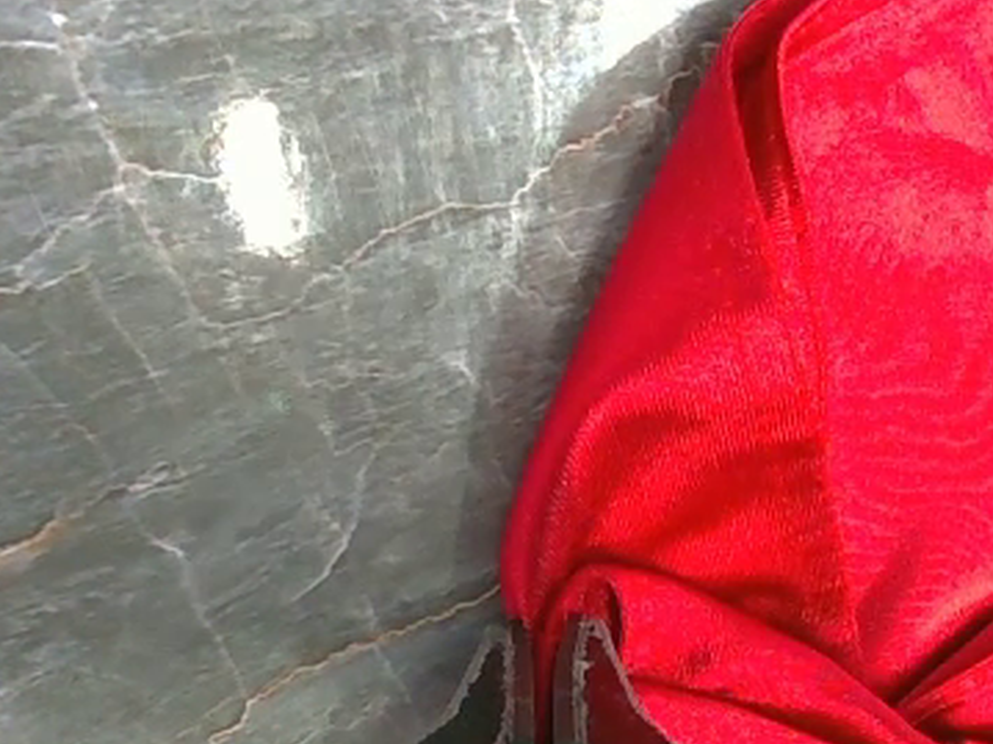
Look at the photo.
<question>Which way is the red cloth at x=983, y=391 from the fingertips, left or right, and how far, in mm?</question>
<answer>74 mm right</answer>
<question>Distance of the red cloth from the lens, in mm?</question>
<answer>186 mm</answer>
